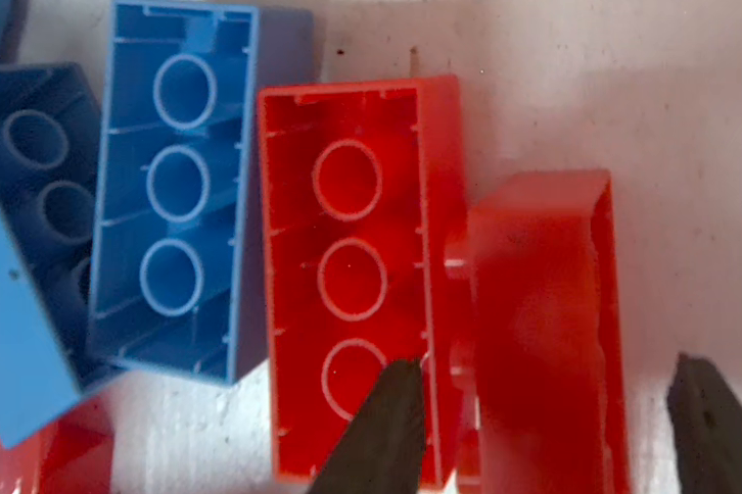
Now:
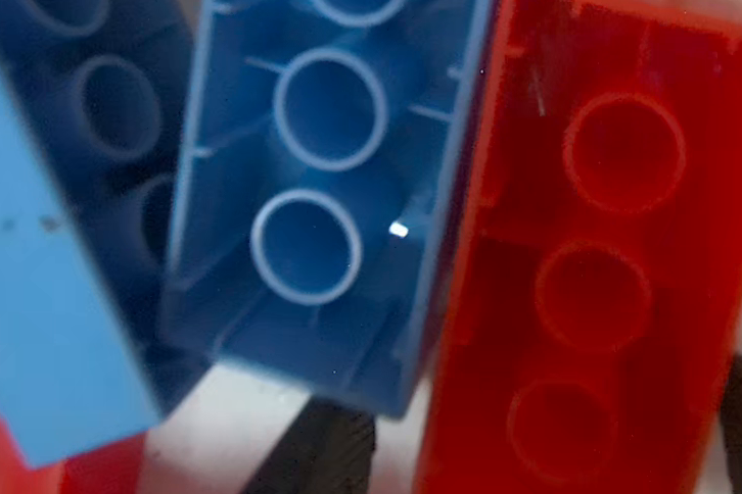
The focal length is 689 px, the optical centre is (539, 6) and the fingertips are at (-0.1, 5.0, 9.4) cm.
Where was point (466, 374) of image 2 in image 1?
[288, 354]
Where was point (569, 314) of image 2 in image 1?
[341, 294]
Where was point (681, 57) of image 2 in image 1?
[368, 113]
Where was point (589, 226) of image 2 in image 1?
[341, 232]
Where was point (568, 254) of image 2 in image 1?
[333, 253]
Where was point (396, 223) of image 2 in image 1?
[220, 251]
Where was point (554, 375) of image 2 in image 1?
[342, 340]
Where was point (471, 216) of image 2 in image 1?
[268, 242]
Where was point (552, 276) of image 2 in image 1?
[326, 271]
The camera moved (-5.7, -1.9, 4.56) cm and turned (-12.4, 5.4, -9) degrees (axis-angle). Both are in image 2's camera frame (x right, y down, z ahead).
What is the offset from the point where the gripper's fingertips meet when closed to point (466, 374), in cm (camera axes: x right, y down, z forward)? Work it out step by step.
Match in image 1: (288, 354)
Lens distortion: small
With the camera's turn undone = (288, 354) rotated by (12.4, -5.4, 9) degrees = (195, 148)
Disparity in x = 195 - 466 = -271 px
Pixels from centre = 195 - 539 = -344 px
Depth = (focal length × move right - pixels from centre × move ahead) / disparity = (689 × (-5.7) - (-344) × 4.56) / (-271) = (-3927.3 - (-1568.64)) / (-271) = -2358.66 / (-271) = 8.7 cm
Right of the camera ≈ -0.9 cm
Down from the camera ≈ 4.4 cm
From the fingertips = (right, down, depth) - fingertips = (-0.9, 4.4, 8.7) - (-0.1, 5.0, 9.4) = (-0.8, -0.6, -0.7) cm
Between the fingers? yes
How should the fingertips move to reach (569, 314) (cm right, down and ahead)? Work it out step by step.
Match in image 1: (341, 294)
Lens distortion: small
With the camera's turn undone = (341, 294) rotated by (12.4, -5.4, 9) degrees = (252, 100)
Disparity in x = 252 - 569 = -317 px
Pixels from centre = 252 - 539 = -287 px
Depth = (focal length × move right - pixels from centre × move ahead) / disparity = (689 × (-5.7) - (-287) × 4.56) / (-317) = (-3927.3 - (-1308.72)) / (-317) = -2618.58 / (-317) = 8.3 cm
Right of the camera ≈ 0.4 cm
Down from the camera ≈ 3.5 cm
From the fingertips = (right, down, depth) - fingertips = (0.4, 3.5, 8.3) - (-0.1, 5.0, 9.4) = (0.5, -1.5, -1.1) cm
Between the fingers? no
